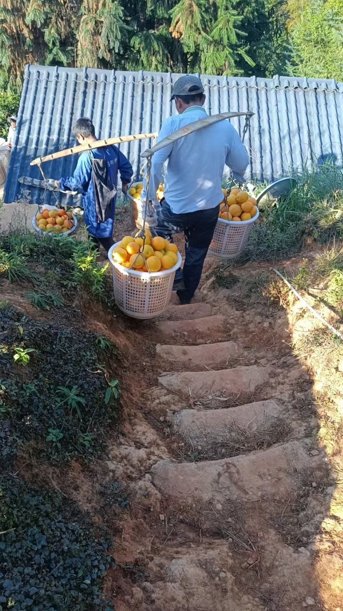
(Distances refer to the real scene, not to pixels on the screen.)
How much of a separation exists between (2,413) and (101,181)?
2574 millimetres

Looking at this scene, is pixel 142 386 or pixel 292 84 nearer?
pixel 142 386

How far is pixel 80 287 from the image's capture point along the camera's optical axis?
11.8ft

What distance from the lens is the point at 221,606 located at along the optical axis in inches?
79.0

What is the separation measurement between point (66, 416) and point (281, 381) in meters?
1.59

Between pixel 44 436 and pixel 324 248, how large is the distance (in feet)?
10.9

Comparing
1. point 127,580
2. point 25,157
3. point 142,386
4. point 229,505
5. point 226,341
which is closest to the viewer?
point 127,580

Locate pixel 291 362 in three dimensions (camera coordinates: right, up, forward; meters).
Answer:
(0.89, -0.43, 3.47)

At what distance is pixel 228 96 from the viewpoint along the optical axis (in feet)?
31.8

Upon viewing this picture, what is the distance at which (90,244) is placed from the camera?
389cm

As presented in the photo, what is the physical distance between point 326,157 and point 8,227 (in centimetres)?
619

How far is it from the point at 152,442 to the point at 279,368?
47.1 inches

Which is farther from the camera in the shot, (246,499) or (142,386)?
(142,386)

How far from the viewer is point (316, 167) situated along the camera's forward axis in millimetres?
6662

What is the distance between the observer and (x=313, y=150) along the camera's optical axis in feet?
30.0

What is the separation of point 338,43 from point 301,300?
662 inches

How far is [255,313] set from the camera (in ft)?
13.9

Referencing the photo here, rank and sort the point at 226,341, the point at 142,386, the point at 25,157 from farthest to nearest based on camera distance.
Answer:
1. the point at 25,157
2. the point at 226,341
3. the point at 142,386

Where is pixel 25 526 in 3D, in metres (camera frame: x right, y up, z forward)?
(-0.60, -0.90, 1.90)

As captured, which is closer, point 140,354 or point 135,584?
point 135,584

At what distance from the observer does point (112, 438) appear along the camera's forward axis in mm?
2705

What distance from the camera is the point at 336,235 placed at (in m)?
4.59

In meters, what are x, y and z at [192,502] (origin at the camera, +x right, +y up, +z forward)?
(0.11, -1.05, 2.48)
